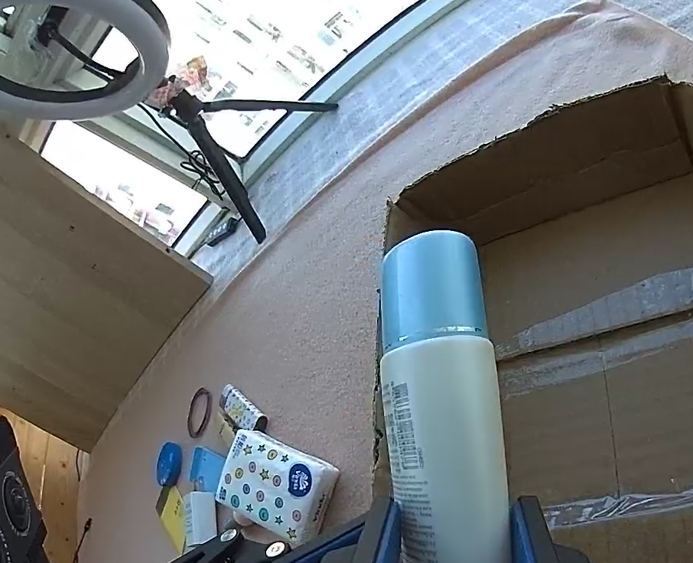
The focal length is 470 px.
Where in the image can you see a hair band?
[200, 413]

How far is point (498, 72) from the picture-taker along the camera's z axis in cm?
36.7

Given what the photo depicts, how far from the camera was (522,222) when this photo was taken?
0.26 meters

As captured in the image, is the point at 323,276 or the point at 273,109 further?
the point at 273,109

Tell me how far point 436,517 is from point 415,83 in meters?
0.46

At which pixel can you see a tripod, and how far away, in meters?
(217,165), 0.514 meters

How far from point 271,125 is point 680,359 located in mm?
606

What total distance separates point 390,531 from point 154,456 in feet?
1.76

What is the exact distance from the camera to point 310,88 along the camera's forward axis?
0.62 m

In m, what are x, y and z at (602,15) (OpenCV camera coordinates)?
(0.189, -0.237, 0.308)

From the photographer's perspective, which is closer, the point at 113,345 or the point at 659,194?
the point at 659,194

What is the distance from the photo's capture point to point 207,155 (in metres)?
0.51

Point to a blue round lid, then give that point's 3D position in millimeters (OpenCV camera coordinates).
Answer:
(170,463), at (-201, 183, 464)

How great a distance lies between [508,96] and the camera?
1.116ft

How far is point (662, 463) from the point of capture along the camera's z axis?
147 millimetres

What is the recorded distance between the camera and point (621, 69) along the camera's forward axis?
0.888 ft

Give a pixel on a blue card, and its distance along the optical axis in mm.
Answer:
(206, 466), 410 mm

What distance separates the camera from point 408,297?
0.395 ft

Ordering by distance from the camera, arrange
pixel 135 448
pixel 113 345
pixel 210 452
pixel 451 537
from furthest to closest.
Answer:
pixel 113 345, pixel 135 448, pixel 210 452, pixel 451 537

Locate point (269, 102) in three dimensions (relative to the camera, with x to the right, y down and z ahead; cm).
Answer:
(-10.0, -21.7, 53.8)

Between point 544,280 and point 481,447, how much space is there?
154mm
